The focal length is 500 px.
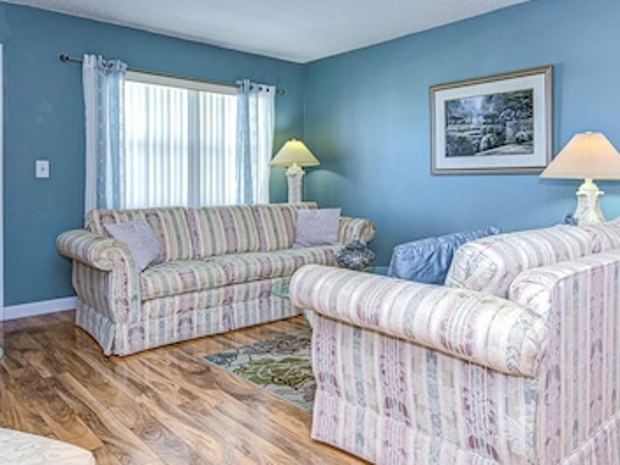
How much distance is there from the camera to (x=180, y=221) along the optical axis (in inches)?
154

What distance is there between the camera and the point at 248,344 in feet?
10.9

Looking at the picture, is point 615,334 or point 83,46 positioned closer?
point 615,334

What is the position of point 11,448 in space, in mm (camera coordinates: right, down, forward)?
(-673, 481, 1215)

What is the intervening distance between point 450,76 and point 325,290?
9.93ft

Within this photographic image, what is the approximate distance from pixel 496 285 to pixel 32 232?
367 cm

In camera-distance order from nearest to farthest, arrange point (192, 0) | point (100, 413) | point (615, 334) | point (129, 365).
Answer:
point (615, 334) → point (100, 413) → point (129, 365) → point (192, 0)

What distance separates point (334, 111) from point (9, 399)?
388 centimetres

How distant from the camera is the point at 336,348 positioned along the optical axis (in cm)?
197

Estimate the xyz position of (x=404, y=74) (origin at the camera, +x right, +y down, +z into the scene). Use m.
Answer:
(0.89, -1.49, 4.58)

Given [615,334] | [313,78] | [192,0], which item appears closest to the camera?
[615,334]

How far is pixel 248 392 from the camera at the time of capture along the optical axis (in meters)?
2.62

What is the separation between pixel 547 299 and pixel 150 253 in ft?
8.73

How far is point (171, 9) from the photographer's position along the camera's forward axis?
3.80m

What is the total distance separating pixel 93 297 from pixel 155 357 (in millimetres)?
628

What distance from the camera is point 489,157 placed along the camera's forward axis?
399cm

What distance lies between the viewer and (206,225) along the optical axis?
403cm

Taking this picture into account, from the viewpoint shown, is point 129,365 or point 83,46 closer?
point 129,365

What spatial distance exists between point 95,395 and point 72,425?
32 centimetres

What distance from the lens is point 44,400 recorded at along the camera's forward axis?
2.55 metres

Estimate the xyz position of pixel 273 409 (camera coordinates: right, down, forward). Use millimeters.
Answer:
(-167, 804, 2427)

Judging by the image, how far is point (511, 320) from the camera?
1.40 metres

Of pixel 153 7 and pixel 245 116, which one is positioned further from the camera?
pixel 245 116
